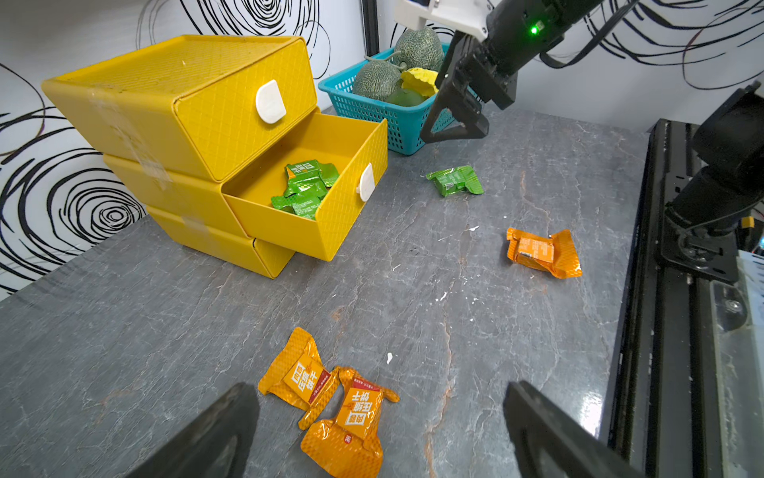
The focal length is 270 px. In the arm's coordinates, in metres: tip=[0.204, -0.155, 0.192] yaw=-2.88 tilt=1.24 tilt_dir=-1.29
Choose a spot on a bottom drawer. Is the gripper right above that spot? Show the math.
Bottom drawer: pixel (253, 254)
Spot straight below the gripper: (396, 464)
Gap right in the image ≈ -0.168 m
Gap up in the image ≈ 0.191 m
Image right, in the arm's axes = (cos(yaw), sin(yaw)) = (cos(-2.88), sin(-2.88)) = (-0.966, -0.259)
Image up, in the arm's axes = (-sin(yaw), cos(yaw)) = (0.259, -0.966)
Move = gap right × image right + gap up × image up = -0.168 × (-0.966, -0.259) + 0.191 × (0.259, -0.966) = (0.212, -0.141) m
New position = tip + move = (0.204, -0.155) + (0.212, -0.141) = (0.416, -0.296) m
Length of the move = √(0.212² + (-0.141)²) = 0.255 m
Lined up (within 0.02 m)? 0.255 ≥ 0.02, so no
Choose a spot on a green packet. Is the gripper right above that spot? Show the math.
Green packet: pixel (455, 180)
Spot straight below the gripper: (396, 464)
Gap right in the image ≈ 0.118 m
Gap up in the image ≈ 0.358 m
Image right, in the arm's axes = (cos(yaw), sin(yaw)) = (cos(-2.88), sin(-2.88)) = (-0.966, -0.259)
Image up, in the arm's axes = (-sin(yaw), cos(yaw)) = (0.259, -0.966)
Move = gap right × image right + gap up × image up = 0.118 × (-0.966, -0.259) + 0.358 × (0.259, -0.966) = (-0.021, -0.376) m
New position = tip + move = (0.204, -0.155) + (-0.021, -0.376) = (0.183, -0.531) m
Length of the move = √((-0.021)² + (-0.376)²) = 0.377 m
Lined up (within 0.02 m)? 0.377 ≥ 0.02, so no
